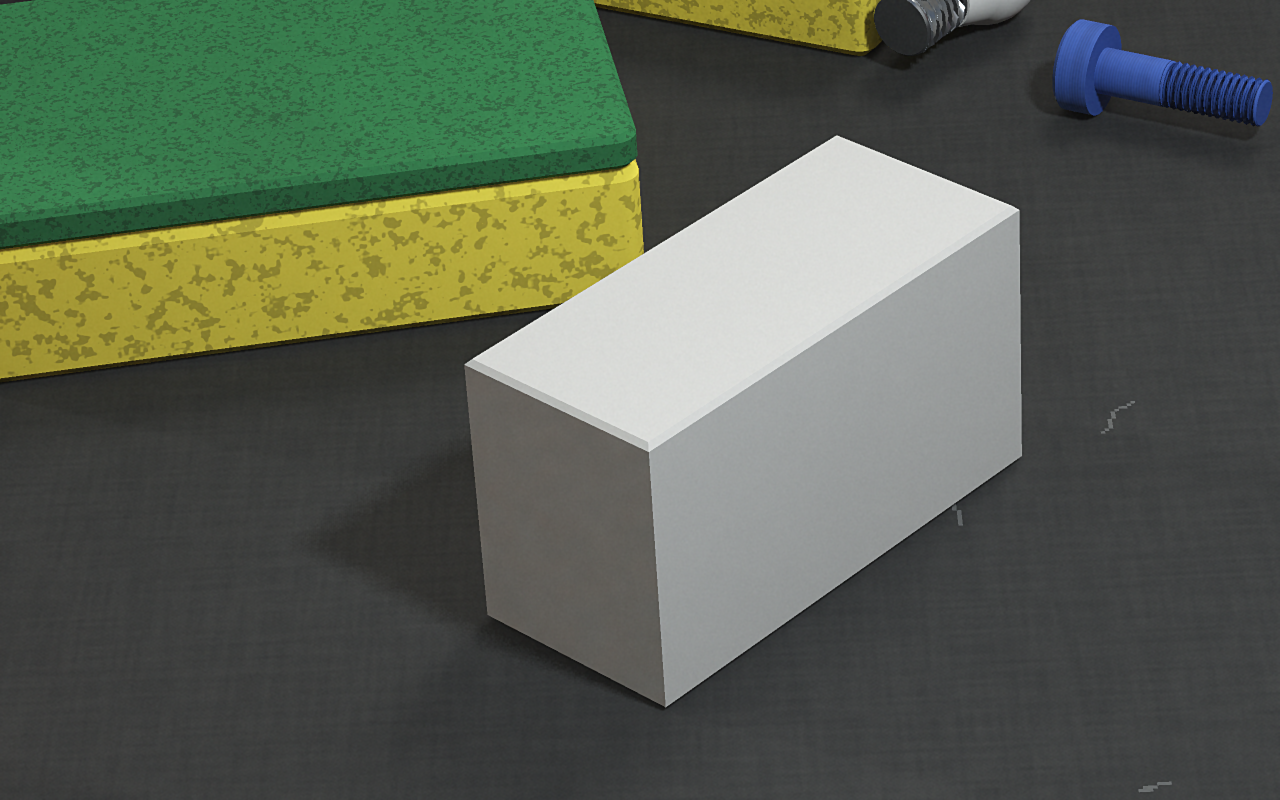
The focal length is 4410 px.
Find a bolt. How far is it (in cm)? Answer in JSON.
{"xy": [1148, 79], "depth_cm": 72.3}
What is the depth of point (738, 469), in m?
0.598
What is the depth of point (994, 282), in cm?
62.9
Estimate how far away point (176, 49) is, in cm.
70.7
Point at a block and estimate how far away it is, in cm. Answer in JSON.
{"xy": [746, 415], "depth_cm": 59.5}
